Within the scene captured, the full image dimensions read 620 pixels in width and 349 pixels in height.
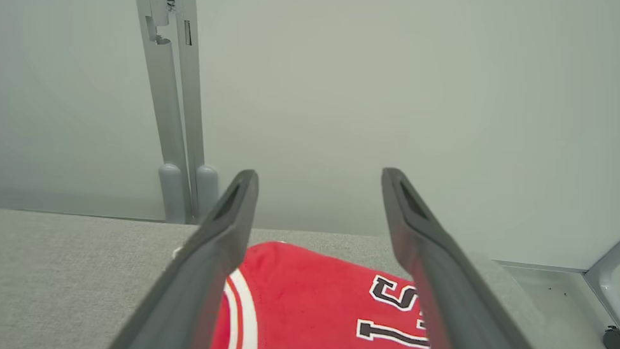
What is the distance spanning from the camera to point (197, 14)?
0.42m

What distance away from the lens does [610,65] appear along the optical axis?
48.2 cm

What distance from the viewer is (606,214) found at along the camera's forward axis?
70.7cm

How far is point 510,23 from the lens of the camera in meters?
0.44

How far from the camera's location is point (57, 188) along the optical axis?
59.5 cm

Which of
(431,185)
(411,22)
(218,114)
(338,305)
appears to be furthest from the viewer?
(431,185)

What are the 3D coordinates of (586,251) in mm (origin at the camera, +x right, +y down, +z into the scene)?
(699, 194, 790)

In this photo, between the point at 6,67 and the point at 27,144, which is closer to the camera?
the point at 6,67

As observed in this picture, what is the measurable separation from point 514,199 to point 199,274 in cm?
75.0

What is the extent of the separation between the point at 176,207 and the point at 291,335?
1.619ft

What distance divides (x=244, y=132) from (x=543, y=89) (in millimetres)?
509

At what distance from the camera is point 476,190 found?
64.9 cm

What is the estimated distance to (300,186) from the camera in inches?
24.72

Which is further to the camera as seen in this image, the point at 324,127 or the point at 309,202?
the point at 309,202

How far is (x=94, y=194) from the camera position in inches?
24.10

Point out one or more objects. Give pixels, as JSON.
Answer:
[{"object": "small caster", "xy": [616, 341]}]

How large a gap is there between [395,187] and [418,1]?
1.398ft

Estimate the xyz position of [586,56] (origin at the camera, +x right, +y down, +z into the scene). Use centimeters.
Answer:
(43.9, -18.5, 47.4)
